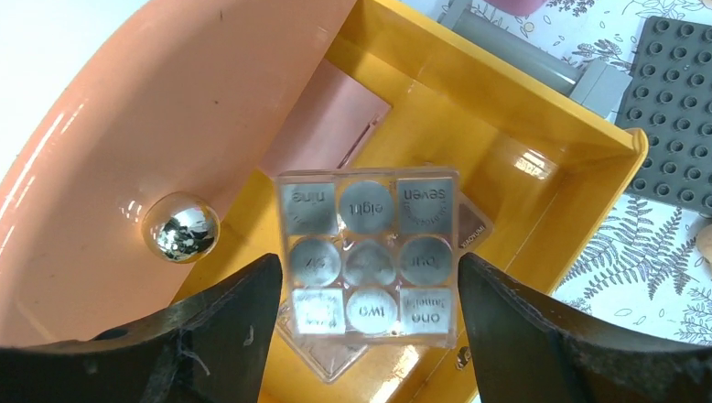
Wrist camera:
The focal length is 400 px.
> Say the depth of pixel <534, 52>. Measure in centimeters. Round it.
28 centimeters
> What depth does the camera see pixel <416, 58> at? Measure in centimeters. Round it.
19 centimeters
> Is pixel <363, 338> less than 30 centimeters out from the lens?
yes
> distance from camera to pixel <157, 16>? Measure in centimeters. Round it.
9 centimeters
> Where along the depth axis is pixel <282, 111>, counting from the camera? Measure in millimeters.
162 millimeters
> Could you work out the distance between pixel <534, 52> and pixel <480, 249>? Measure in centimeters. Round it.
16 centimeters
